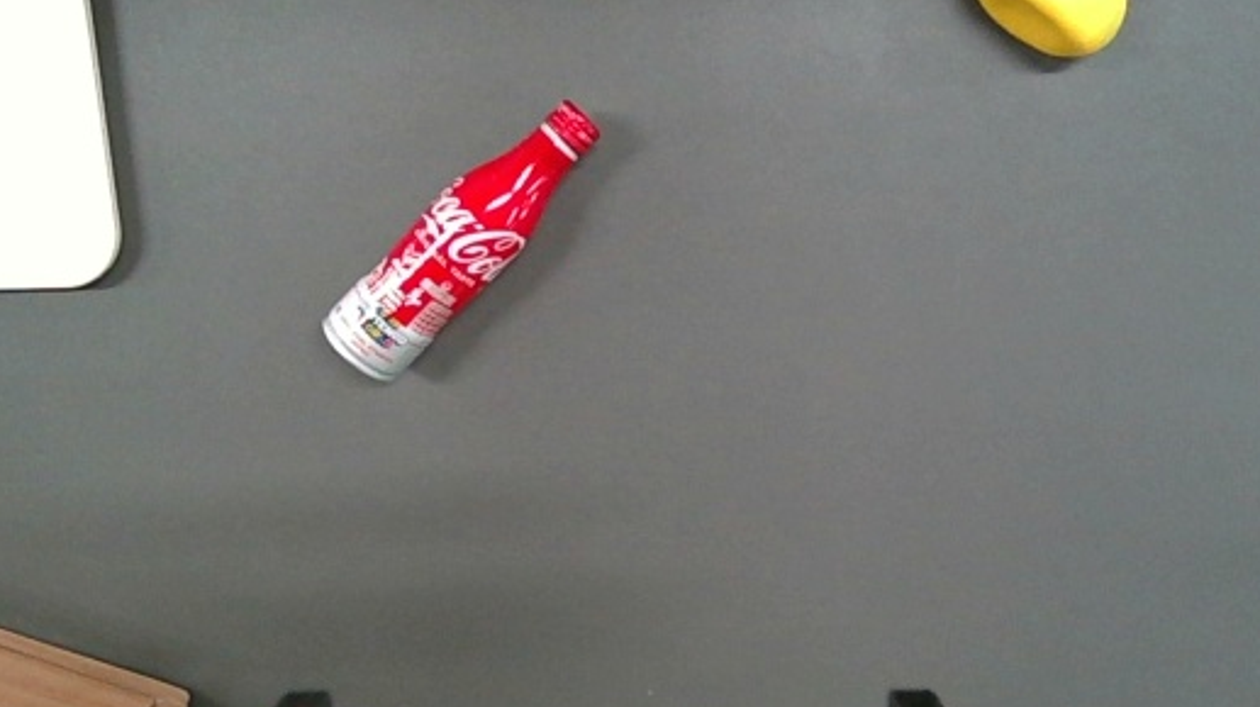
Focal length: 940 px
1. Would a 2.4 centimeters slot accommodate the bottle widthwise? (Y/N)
N
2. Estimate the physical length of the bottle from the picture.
Maybe 19 centimeters.
